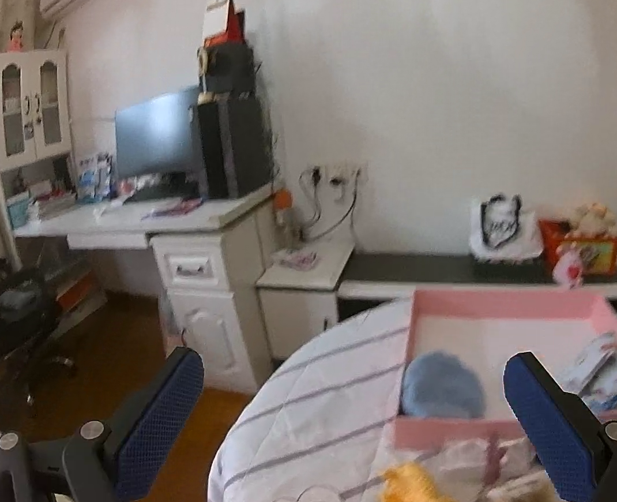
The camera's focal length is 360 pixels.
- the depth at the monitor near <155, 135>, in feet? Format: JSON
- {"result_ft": 5.9}
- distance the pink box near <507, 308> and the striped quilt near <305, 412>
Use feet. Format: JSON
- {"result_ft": 1.0}
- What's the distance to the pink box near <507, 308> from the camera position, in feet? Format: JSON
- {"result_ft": 1.5}
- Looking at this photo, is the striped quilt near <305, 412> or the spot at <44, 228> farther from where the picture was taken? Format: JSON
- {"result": "spot at <44, 228>"}
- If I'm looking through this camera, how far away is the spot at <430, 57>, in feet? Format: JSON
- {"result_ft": 4.5}
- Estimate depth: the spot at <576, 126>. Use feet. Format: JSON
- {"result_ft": 4.1}
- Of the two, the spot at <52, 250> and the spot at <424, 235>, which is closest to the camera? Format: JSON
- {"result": "spot at <424, 235>"}
